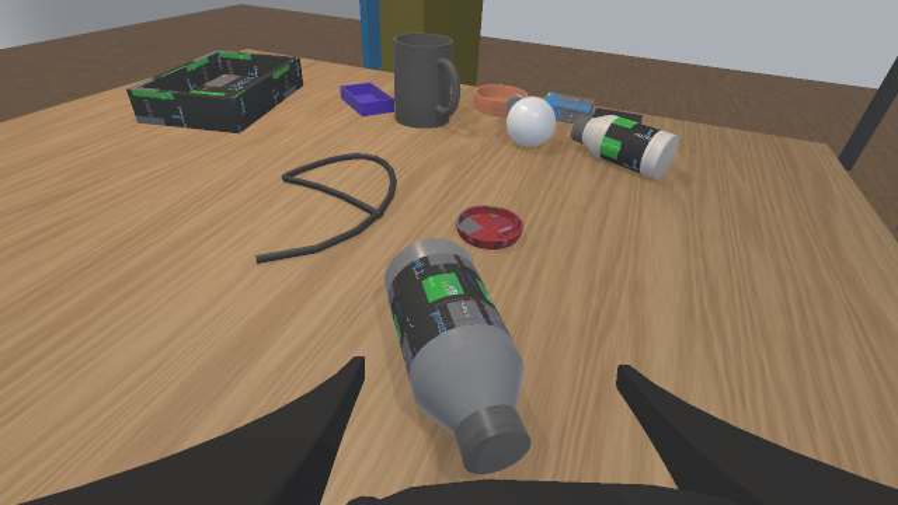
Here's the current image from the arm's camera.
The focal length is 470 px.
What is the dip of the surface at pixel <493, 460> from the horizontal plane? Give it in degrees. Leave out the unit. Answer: 90
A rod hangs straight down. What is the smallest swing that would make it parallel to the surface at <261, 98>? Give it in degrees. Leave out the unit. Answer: 0
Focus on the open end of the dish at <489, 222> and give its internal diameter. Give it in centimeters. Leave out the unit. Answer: 5.0
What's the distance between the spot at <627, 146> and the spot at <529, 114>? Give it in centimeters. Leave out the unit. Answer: 10.4
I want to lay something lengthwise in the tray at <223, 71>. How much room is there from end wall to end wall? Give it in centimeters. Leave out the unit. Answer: 16.4
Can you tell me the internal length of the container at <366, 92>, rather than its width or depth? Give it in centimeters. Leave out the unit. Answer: 6.9
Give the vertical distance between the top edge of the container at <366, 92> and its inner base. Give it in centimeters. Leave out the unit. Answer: 1.4
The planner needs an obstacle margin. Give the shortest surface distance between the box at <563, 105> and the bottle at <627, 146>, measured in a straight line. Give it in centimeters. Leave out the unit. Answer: 5.8
